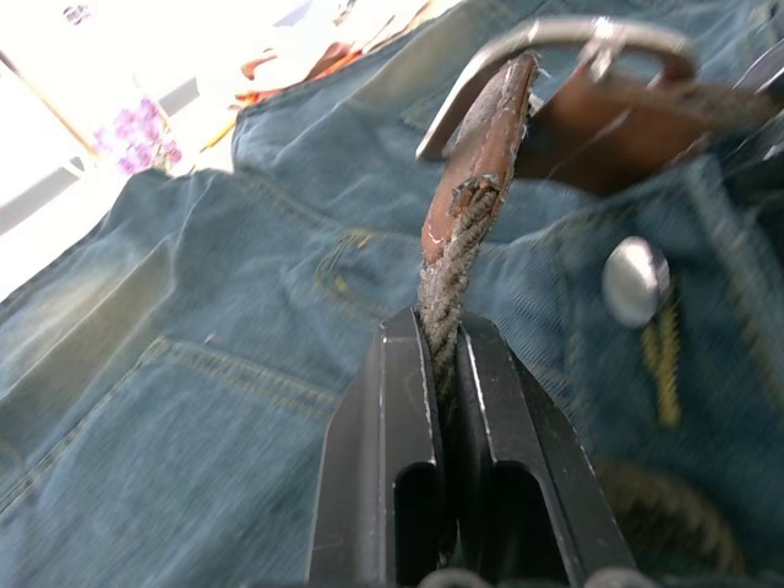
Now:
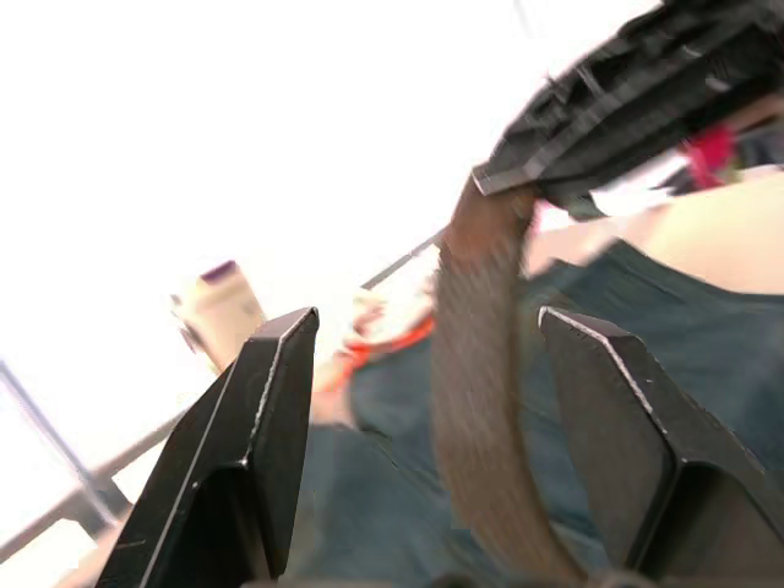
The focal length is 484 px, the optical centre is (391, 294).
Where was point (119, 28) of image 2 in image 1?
out of view
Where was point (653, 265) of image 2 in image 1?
out of view
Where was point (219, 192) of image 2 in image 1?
out of view
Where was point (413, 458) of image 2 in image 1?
[292, 194]
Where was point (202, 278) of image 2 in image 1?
out of view
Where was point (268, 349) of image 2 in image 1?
on the gripper
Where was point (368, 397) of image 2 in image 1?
[250, 140]
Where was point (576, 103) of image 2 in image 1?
moved
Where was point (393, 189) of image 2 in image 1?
out of view
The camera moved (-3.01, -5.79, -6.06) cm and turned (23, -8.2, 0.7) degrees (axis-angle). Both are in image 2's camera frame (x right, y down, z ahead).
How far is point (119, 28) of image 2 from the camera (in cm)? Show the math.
Same point in image 1: out of view, so can't triangulate
Estimated depth ≈ 74.1 cm
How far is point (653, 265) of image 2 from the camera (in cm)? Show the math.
Same point in image 1: out of view, so can't triangulate
Estimated depth ≈ 39.2 cm
